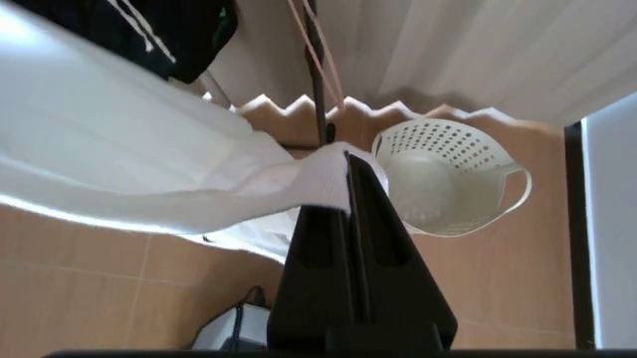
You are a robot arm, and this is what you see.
measured depth of point (x=267, y=48) (m) = 1.02
point (x=178, y=305) depth (m) = 1.25
point (x=470, y=118) distance from lens (m) = 1.38
greater camera distance (point (x=274, y=38), point (x=327, y=117)) = point (x=327, y=117)
